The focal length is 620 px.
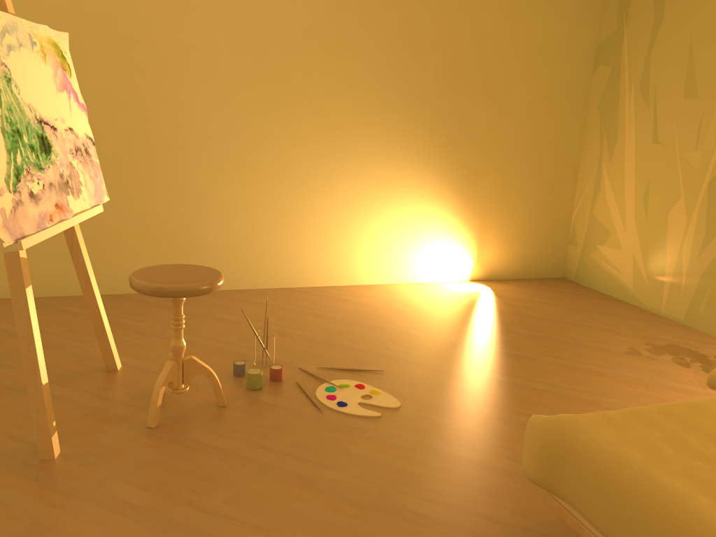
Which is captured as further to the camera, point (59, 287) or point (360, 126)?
point (360, 126)

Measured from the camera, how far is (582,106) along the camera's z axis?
15.7 feet

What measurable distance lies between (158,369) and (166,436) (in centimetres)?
37

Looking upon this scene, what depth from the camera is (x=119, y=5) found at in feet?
11.6

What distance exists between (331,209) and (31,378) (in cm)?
252

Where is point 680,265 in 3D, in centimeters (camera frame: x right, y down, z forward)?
(209, -2, 402)

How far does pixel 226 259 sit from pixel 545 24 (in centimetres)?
283

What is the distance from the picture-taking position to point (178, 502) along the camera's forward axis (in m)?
1.88

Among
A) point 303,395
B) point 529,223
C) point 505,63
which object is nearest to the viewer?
point 303,395

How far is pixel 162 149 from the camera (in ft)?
12.5

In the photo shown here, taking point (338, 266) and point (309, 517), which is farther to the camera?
point (338, 266)

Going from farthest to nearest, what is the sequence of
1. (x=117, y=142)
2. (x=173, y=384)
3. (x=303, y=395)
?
(x=117, y=142) > (x=303, y=395) > (x=173, y=384)

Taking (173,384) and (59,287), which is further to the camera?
(59,287)

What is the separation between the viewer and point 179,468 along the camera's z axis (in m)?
2.06

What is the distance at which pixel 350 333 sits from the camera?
3.45 m

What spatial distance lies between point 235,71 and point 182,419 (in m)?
2.31

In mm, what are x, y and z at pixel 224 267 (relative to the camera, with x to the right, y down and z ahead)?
(-882, -7, 4105)

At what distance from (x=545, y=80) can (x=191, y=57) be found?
2.54 metres

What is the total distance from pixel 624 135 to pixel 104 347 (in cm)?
371

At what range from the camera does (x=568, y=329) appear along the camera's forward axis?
3.76m

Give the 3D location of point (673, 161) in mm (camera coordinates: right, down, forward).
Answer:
(2062, -696, 4050)

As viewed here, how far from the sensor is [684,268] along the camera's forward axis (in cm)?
400

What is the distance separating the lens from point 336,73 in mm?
4051
